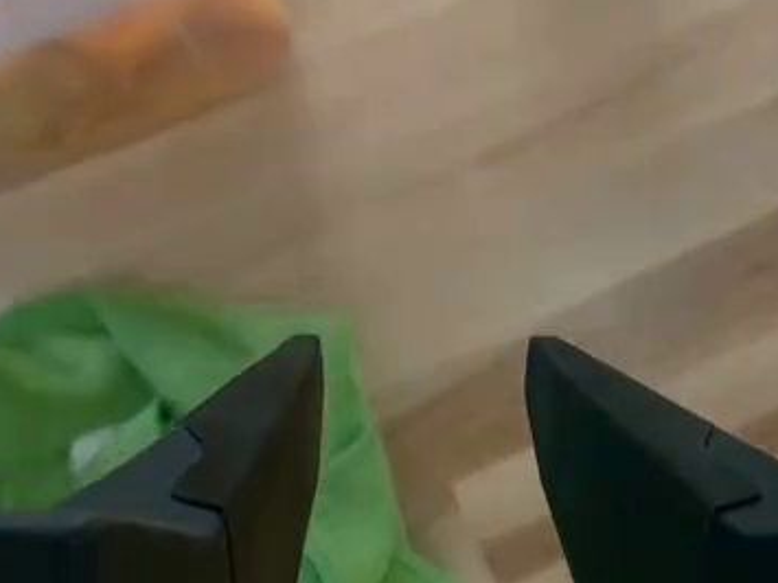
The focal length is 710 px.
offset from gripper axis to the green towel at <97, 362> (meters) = 0.107 to the left and 0.068 down
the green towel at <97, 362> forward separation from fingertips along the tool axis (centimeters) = 12.6
